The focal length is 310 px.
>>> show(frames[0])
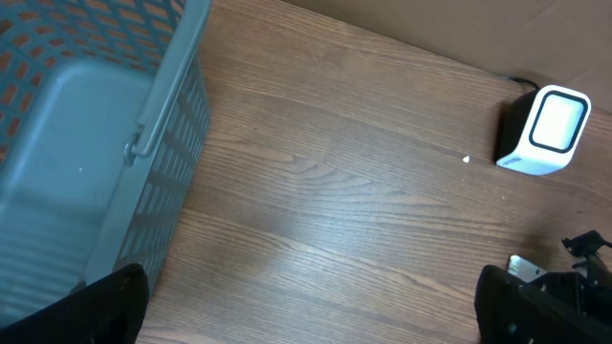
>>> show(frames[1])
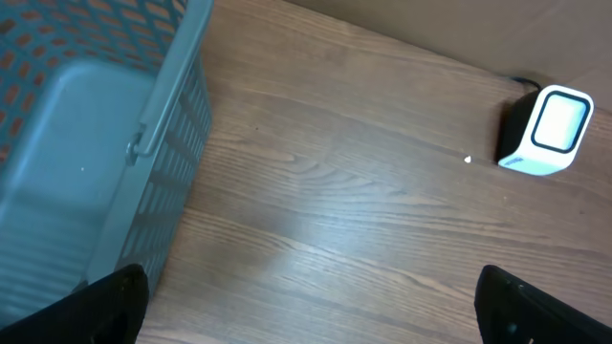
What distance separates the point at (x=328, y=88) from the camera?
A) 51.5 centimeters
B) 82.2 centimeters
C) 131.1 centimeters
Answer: A) 51.5 centimeters
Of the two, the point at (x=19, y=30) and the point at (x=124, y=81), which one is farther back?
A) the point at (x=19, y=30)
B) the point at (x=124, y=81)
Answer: B) the point at (x=124, y=81)
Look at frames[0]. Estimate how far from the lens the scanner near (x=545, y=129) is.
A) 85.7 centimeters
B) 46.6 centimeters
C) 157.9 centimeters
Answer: B) 46.6 centimeters
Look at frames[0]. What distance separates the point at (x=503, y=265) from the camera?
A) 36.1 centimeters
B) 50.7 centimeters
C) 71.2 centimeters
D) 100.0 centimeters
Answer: B) 50.7 centimeters
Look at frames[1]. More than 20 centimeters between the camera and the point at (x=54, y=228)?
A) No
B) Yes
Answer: B) Yes
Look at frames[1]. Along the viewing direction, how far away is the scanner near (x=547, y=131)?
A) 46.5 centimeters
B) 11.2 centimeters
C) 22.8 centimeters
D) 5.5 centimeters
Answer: A) 46.5 centimeters
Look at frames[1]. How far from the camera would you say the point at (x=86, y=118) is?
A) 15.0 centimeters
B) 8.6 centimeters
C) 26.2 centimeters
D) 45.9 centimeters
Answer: D) 45.9 centimeters
